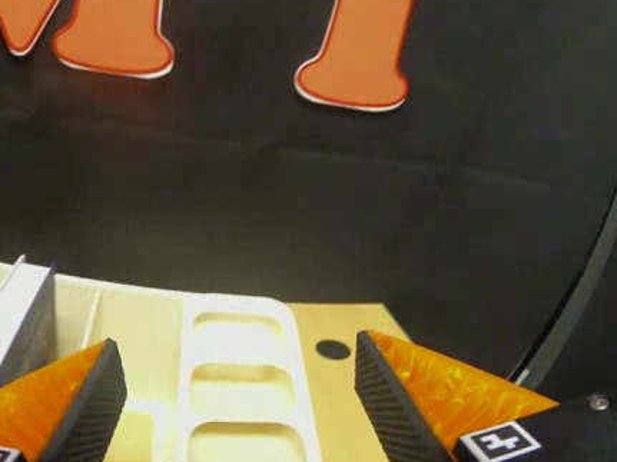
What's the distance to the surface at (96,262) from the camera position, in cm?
63.4 centimetres

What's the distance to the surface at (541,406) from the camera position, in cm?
9.9 centimetres

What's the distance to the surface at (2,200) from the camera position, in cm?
54.3 centimetres

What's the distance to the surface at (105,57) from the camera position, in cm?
46.0 centimetres

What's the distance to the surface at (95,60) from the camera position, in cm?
45.9 centimetres

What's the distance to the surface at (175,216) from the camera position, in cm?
61.5 centimetres

